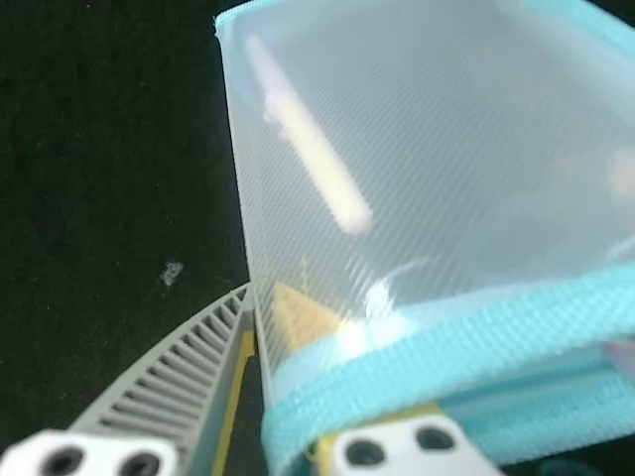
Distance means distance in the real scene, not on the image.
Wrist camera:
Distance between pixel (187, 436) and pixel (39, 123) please approximately 25.7cm
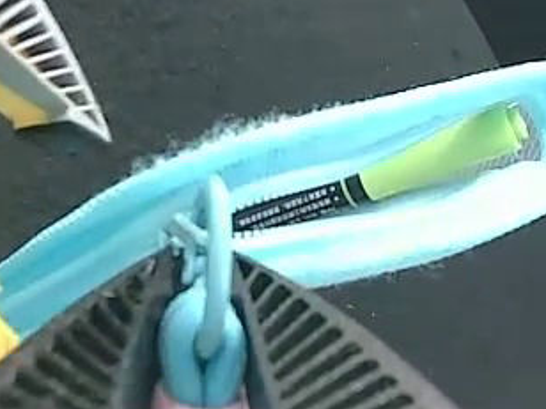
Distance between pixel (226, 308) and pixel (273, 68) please approximately 29.8cm
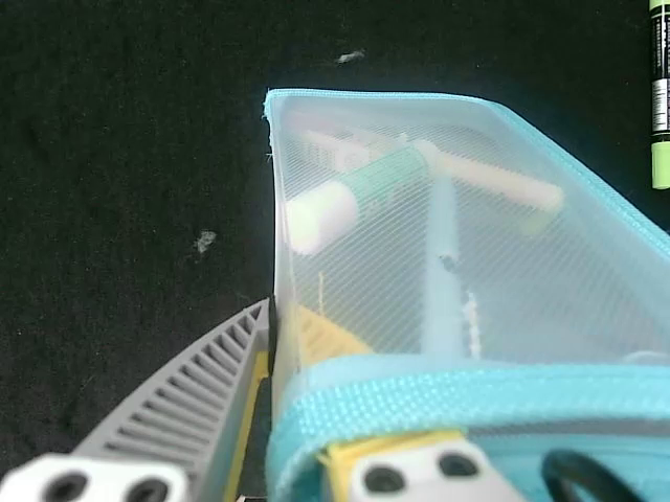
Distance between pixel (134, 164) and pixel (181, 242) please approximately 5.3cm
